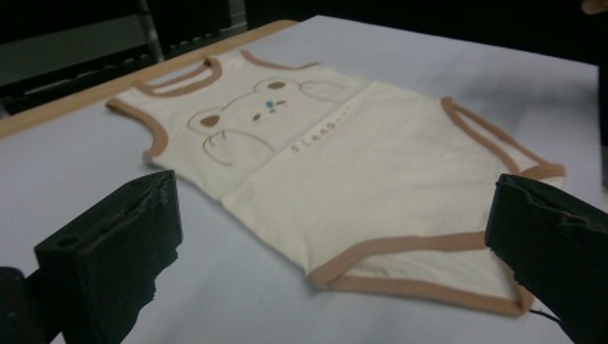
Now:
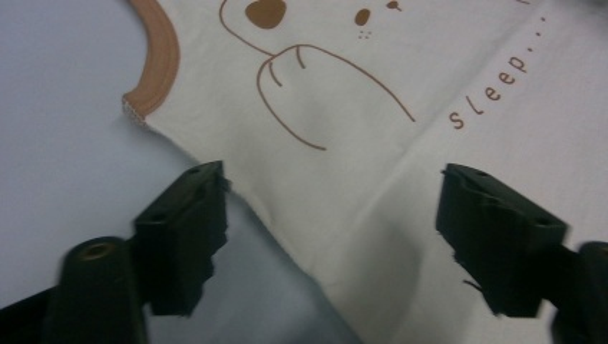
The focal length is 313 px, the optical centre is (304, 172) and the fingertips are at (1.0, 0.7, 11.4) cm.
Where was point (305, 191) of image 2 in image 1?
[220, 179]
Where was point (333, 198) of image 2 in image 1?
[232, 180]
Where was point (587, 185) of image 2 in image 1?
[354, 164]
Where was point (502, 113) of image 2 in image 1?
[318, 144]
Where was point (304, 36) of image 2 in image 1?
[227, 127]
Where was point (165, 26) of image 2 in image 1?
[161, 130]
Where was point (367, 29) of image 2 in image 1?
[258, 121]
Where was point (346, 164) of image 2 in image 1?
[240, 168]
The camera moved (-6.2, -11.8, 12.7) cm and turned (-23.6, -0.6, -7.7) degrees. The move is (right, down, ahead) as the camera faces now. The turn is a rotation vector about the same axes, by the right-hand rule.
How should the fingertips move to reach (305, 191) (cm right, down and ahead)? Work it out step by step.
Same point in image 1: (220, 179)
Lens distortion: small
Corrected for the turn = (220, 179) rotated by (23.6, 0.6, 7.7) degrees = (225, 31)
Disparity in y = 31 - 191 = -160 px
Pixels from centre = 31 - 172 = -141 px
Depth = (focal length · move down - pixels from centre · move ahead) / disparity = (313 · (-11.8) - (-141) · 12.7) / (-160) = (-3693.4 - (-1790.7)) / (-160) = -1902.7 / (-160) = 11.9 cm
Right of the camera = (x - centre x) · depth / focal length = (305 - 304) · 11.9 / 313 = 0.0 cm
Down from the camera = (y - centre y) · depth / focal length = (191 - 172) · 11.9 / 313 = 0.7 cm
From the fingertips = (right, down, depth) - fingertips = (0.0, 0.7, 11.9) - (1.0, 0.7, 11.4) = (-1.0, 0.0, 0.5) cm
Between the fingers? maybe
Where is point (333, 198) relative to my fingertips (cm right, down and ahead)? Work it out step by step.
Same point in image 1: (232, 180)
Lens distortion: small
Corrected for the turn = (232, 180) rotated by (23.6, 0.6, 7.7) degrees = (238, 34)
Disparity in y = 34 - 198 = -164 px
Pixels from centre = 34 - 172 = -138 px
Depth = (focal length · move down - pixels from centre · move ahead) / disparity = (313 · (-11.8) - (-138) · 12.7) / (-164) = (-3693.4 - (-1752.6)) / (-164) = -1940.8 / (-164) = 11.8 cm
Right of the camera = (x - centre x) · depth / focal length = (333 - 304) · 11.8 / 313 = 1.1 cm
Down from the camera = (y - centre y) · depth / focal length = (198 - 172) · 11.8 / 313 = 1.0 cm
From the fingertips = (right, down, depth) - fingertips = (1.1, 1.0, 11.8) - (1.0, 0.7, 11.4) = (0.1, 0.3, 0.4) cm
Between the fingers? yes
